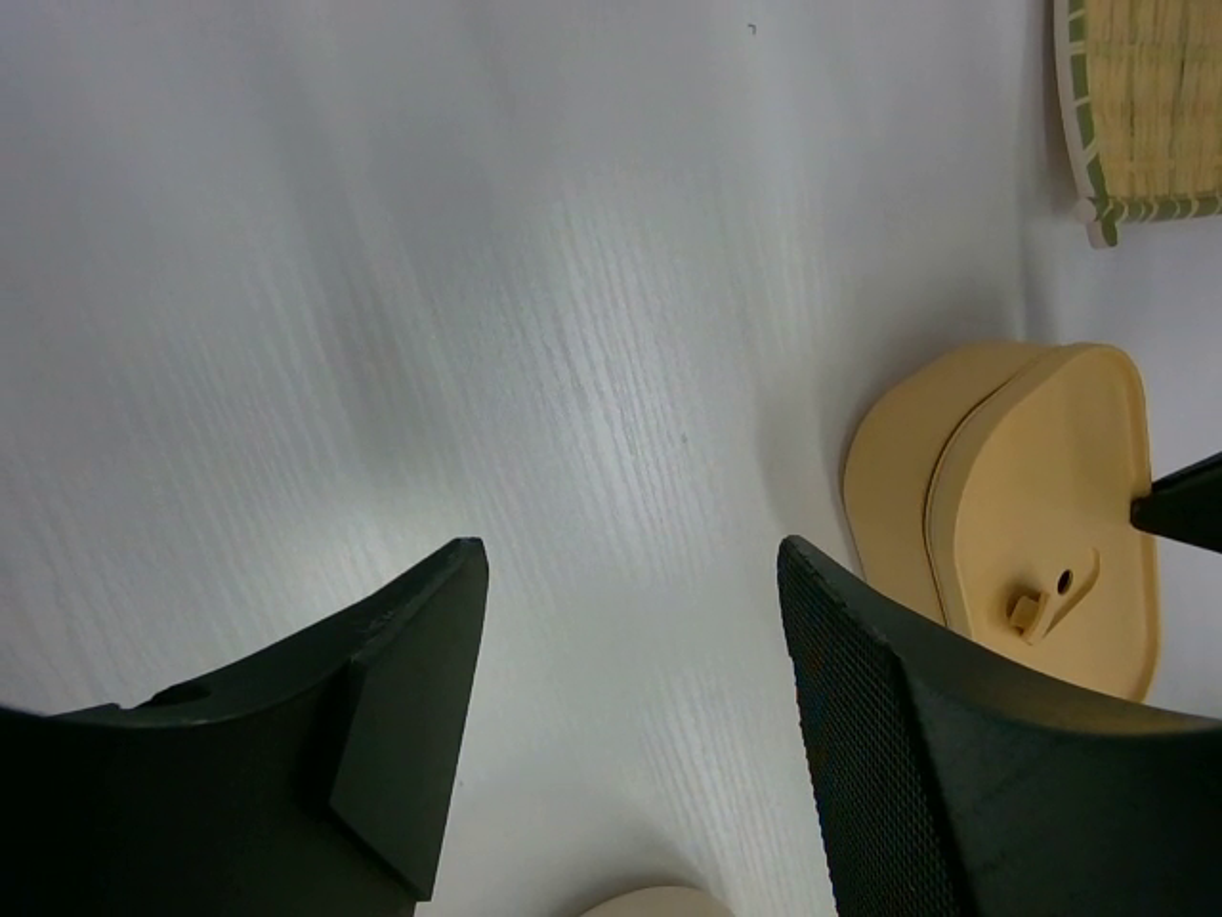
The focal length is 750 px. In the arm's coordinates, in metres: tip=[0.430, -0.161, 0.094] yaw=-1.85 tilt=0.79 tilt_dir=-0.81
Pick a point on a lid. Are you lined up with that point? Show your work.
Lid: at (1045, 574)
Spot straight below the gripper: (510, 479)
Error right in the picture ≈ 0.184 m
Error up in the picture ≈ -0.047 m
Picture right, in the arm's axes = (cos(yaw), sin(yaw)) = (cos(-1.85), sin(-1.85)) = (-0.276, -0.961)
Picture up, in the arm's axes = (-sin(yaw), cos(yaw)) = (0.961, -0.276)
Move = error right × picture right + error up × picture up = 0.184 × (-0.276, -0.961) + (-0.047) × (0.961, -0.276) = (-0.096, -0.164) m
Goal = tip + move = (0.430, -0.161) + (-0.096, -0.164) = (0.334, -0.325) m
Distance to move = √((-0.096)² + (-0.164)²) = 0.190 m
Lined up (within 0.02 m)? 0.190 ≥ 0.02, so no
